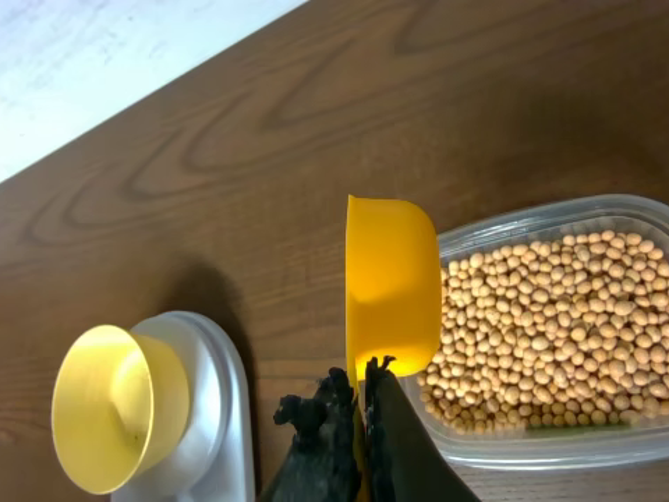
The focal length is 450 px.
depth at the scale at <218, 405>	0.345 m
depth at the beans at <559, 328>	0.223 m
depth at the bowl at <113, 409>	0.385 m
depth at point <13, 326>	0.571 m
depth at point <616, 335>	0.211 m
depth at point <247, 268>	0.400 m
